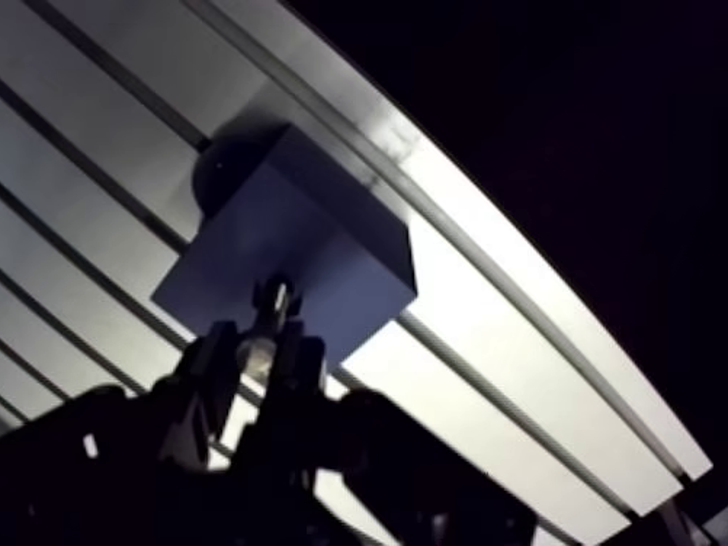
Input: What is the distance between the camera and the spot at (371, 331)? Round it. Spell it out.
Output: twenty-one centimetres
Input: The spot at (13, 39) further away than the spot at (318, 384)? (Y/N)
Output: Y
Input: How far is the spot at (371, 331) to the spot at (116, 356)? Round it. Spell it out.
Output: eighteen centimetres
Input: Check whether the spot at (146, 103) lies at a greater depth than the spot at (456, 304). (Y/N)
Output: N
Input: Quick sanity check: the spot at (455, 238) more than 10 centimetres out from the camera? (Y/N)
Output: Y
